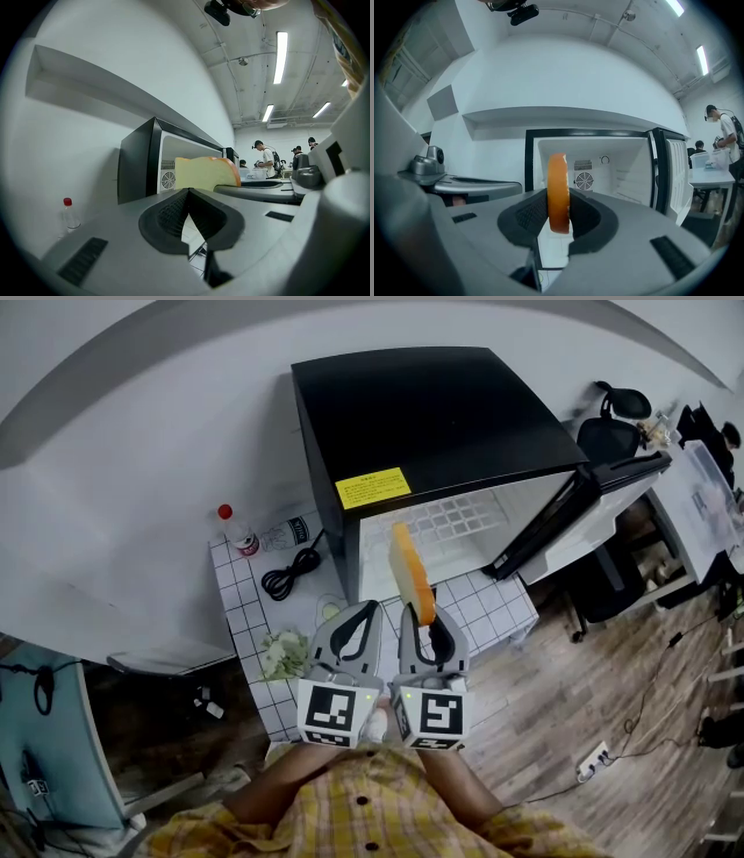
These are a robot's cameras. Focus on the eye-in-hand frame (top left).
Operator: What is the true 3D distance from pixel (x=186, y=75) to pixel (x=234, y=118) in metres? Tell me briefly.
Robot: Estimated: 3.32 m.
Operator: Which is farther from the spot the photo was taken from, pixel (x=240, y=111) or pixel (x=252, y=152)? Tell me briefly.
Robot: Pixel (x=252, y=152) is the farther one.
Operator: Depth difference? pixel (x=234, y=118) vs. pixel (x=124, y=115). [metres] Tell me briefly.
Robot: 2.89 m farther.
